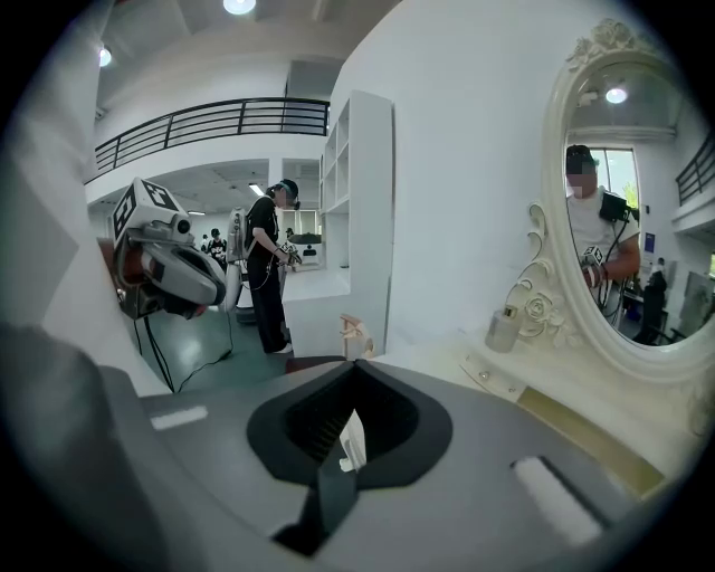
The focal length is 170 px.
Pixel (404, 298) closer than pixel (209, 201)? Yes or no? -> Yes
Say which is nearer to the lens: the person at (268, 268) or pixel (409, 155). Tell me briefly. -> That would be pixel (409, 155).
